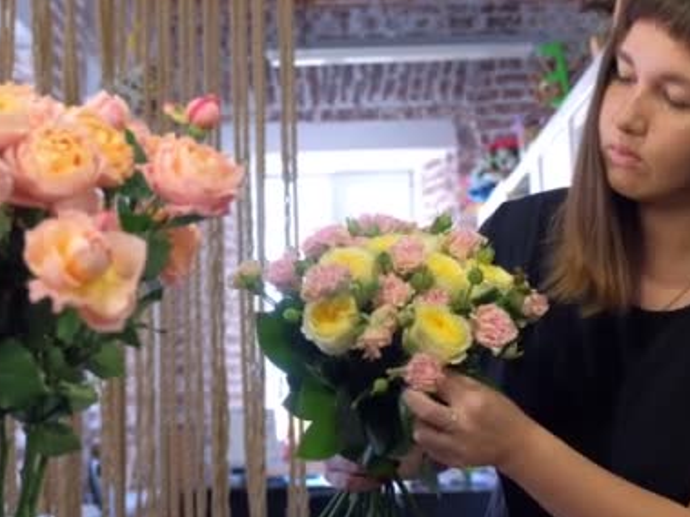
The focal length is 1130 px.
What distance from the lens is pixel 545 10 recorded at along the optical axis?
602cm

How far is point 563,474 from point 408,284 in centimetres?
29

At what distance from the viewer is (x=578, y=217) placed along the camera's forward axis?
134 centimetres

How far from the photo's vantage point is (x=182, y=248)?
29.7 inches

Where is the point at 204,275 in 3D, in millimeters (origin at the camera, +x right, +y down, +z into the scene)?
(-217, 27, 1749)

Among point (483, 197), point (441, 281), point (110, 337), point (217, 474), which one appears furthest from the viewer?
point (483, 197)

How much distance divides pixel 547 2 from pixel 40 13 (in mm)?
4835

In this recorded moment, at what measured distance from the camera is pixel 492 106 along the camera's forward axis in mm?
6076

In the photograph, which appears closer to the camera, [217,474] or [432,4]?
[217,474]

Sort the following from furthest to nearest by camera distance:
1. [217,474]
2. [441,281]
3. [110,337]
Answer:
[217,474], [441,281], [110,337]

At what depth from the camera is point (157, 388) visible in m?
1.79

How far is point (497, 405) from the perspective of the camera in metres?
0.98

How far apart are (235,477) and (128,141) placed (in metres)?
3.54

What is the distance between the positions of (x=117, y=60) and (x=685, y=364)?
3.00 ft

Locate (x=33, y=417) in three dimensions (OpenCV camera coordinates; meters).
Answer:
(-0.19, 0.10, 0.69)

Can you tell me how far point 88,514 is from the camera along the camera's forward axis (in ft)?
11.9

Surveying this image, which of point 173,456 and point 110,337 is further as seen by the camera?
point 173,456

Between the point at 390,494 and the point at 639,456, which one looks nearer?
the point at 390,494

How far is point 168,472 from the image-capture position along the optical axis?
5.23 feet

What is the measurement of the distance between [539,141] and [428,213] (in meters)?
2.34

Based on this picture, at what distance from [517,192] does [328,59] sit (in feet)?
3.15

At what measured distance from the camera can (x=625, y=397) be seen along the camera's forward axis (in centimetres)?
128

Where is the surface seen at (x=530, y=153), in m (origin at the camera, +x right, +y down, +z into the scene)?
(0.69, -0.39, 4.21)
